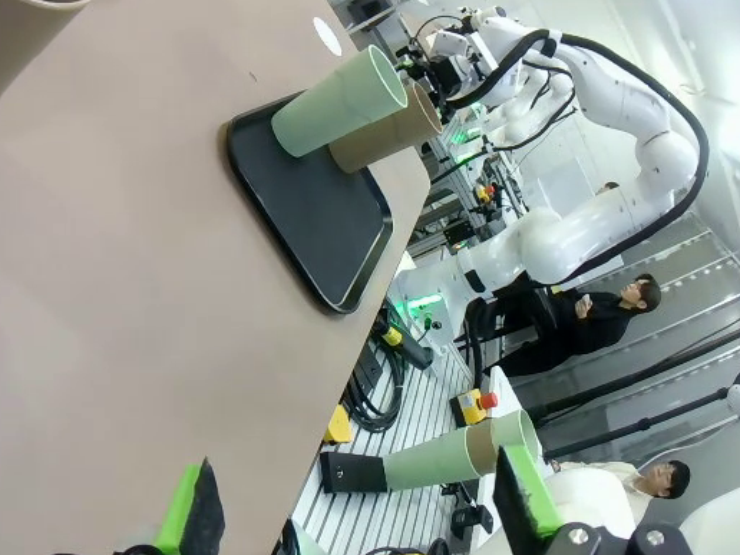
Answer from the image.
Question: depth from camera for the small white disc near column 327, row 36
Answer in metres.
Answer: Around 0.993 metres.

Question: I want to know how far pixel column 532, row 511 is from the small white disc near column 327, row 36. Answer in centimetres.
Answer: Looks like 105.5 centimetres.

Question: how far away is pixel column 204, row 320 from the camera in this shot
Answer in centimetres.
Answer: Roughly 41.1 centimetres from the viewpoint.

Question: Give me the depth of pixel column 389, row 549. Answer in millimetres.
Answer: The camera is 697 millimetres from pixel column 389, row 549.

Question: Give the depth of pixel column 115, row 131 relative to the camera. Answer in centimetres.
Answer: Depth: 39.2 centimetres.

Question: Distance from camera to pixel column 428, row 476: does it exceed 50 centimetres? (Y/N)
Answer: Y

